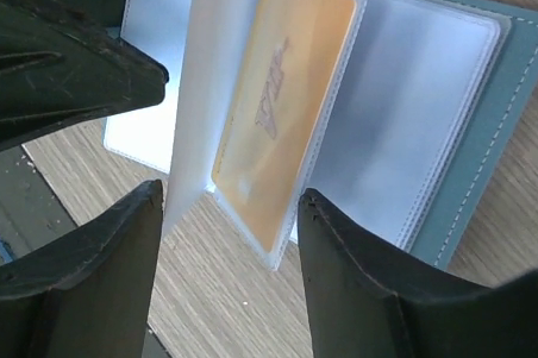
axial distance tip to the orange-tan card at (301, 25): 0.035 meters.
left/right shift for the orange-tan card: 0.022 meters right.
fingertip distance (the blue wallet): 0.076 meters.
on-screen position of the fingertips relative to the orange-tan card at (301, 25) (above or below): Below.
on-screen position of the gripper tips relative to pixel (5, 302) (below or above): Above.
